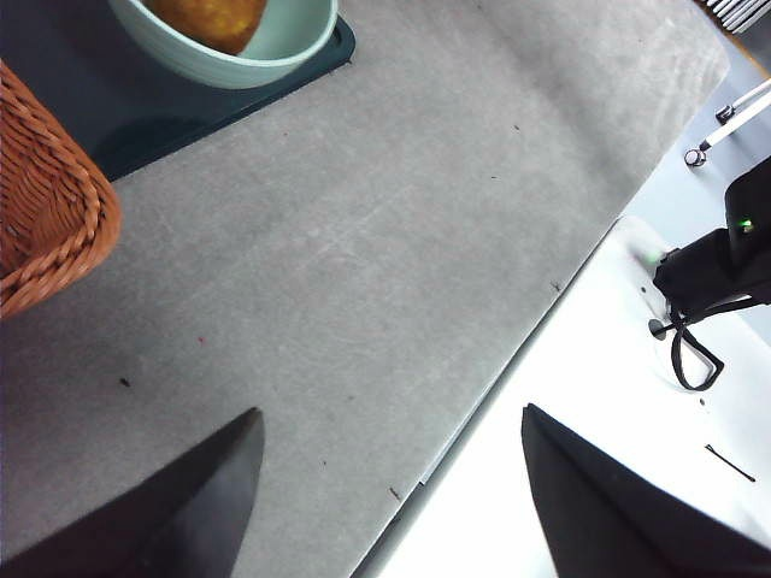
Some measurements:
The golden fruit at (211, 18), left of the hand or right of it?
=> left
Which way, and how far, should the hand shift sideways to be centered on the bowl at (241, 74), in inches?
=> left by 3.2 in
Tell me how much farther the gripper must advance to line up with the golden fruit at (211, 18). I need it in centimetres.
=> about 23.2 cm
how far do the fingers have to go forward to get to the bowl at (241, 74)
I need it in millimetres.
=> about 206 mm
